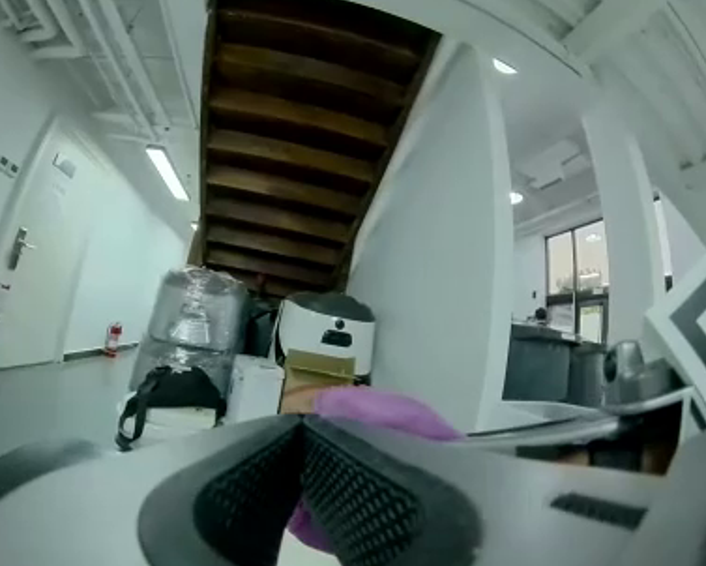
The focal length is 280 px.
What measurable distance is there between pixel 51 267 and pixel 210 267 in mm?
1490

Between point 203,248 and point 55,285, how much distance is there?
1.49 metres

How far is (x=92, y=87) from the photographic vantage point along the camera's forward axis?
4.755 feet

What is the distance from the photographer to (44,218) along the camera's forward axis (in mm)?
1440

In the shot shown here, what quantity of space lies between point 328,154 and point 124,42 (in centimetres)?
151.5

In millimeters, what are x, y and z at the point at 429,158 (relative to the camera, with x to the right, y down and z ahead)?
(460, -716, 1572)

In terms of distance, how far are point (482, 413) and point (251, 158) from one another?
191.0cm

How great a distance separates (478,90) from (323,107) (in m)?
0.93

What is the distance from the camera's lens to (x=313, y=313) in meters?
1.45

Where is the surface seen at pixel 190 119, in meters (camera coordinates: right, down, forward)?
(-1.365, -1.440, 1.978)

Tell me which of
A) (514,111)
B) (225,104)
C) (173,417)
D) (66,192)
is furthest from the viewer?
(514,111)

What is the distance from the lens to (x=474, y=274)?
1063 millimetres

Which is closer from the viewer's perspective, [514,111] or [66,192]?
[66,192]

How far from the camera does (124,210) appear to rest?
8.811ft

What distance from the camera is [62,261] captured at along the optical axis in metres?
1.77

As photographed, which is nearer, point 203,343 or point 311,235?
point 203,343

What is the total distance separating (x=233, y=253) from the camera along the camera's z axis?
239.4cm

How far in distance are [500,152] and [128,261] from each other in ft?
13.27

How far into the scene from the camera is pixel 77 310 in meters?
2.09

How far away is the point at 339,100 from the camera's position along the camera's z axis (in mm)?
1558

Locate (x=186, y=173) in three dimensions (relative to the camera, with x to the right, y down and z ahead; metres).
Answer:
(-2.101, -1.427, 3.087)

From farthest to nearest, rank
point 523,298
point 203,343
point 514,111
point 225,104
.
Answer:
point 523,298, point 514,111, point 225,104, point 203,343

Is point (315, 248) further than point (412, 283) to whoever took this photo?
Yes
